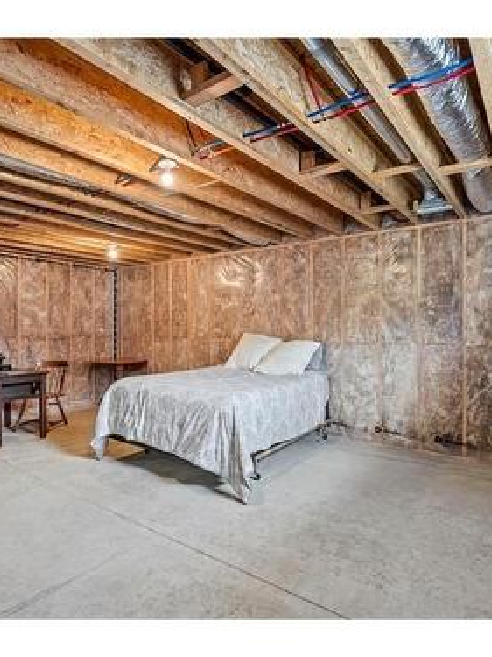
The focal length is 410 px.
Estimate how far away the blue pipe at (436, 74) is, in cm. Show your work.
Endpoints: (390, 90), (473, 65)
True size ≈ 35.8 cm
Size in the image = √((473 - 390)² + (90 - 65)²) = 87 px
Distance = focal length × true size / size in the image = 410 × 35.8 / 87 = 168.7 cm
